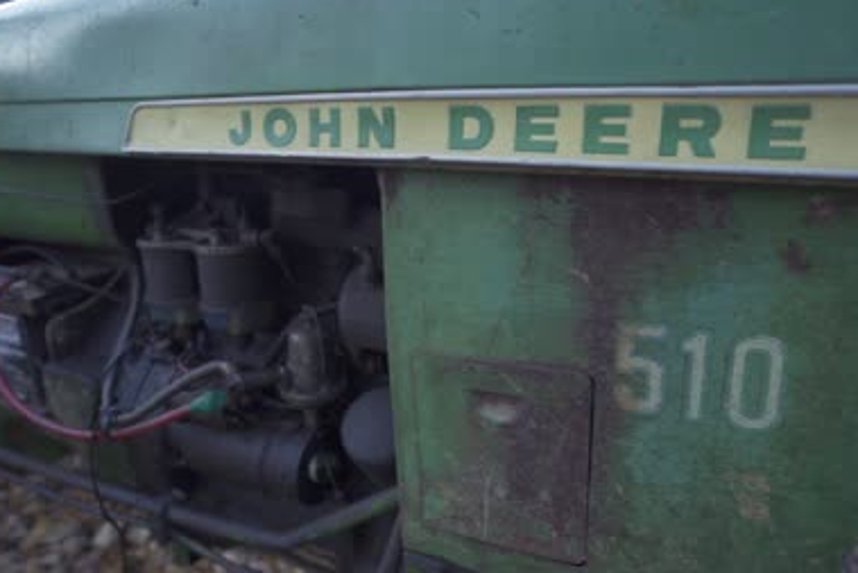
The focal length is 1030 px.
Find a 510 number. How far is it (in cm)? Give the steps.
Location: (698, 377)
Endpoints: (614, 365), (782, 388)
Size in pixels = √((782 - 614)² + (388 - 365)²) = 170 px
True size ≈ 19.0 cm
Depth = focal length × true size / size in pixels = 1030 × 19.0 / 170 = 115.1 cm
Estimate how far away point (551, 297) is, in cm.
121.2
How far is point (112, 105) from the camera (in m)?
1.522
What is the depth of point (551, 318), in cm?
121.9
